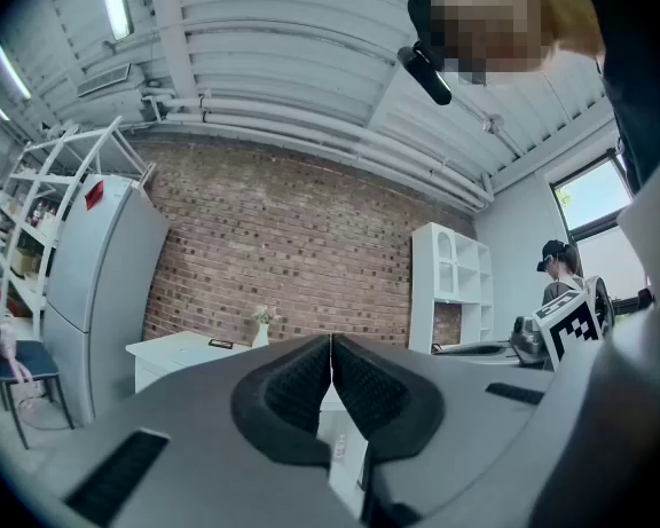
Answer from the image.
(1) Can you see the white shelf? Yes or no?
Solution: Yes
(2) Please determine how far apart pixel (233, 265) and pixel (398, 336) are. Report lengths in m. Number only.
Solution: 1.56
